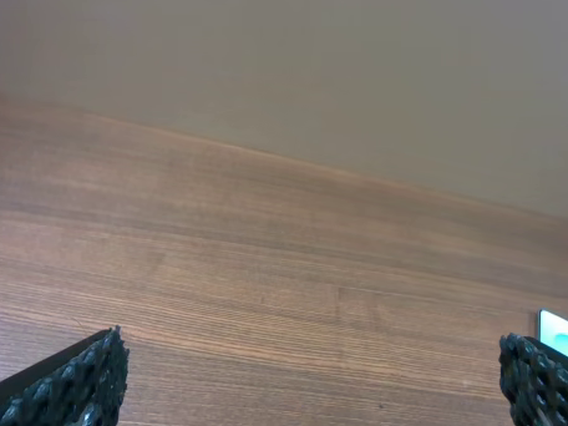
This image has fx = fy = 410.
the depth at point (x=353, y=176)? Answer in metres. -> ~0.613 m.
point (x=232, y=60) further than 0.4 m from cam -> Yes.
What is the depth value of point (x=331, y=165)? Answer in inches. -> ~24.7 in.
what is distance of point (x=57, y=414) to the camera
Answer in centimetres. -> ~7.7 cm.
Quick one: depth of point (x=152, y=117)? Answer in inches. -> ~23.9 in.
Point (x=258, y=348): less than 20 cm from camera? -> No.
